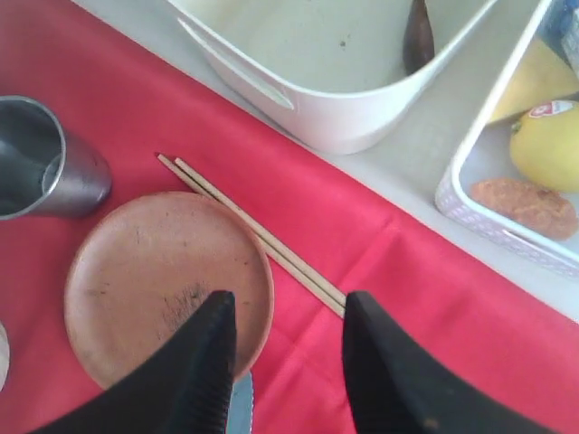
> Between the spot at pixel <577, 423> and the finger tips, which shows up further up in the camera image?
The finger tips
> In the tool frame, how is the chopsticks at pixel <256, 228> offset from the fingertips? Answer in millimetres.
Left by 22mm, down by 58mm and forward by 193mm
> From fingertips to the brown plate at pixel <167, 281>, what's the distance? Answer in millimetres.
221mm
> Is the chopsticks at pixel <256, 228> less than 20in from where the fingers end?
Yes
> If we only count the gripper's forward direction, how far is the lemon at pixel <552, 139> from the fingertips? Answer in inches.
6.4in
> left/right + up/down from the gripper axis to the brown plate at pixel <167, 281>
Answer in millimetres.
Left by 86mm and down by 94mm
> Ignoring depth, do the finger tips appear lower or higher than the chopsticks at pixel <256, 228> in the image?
Lower
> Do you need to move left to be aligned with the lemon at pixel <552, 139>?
No
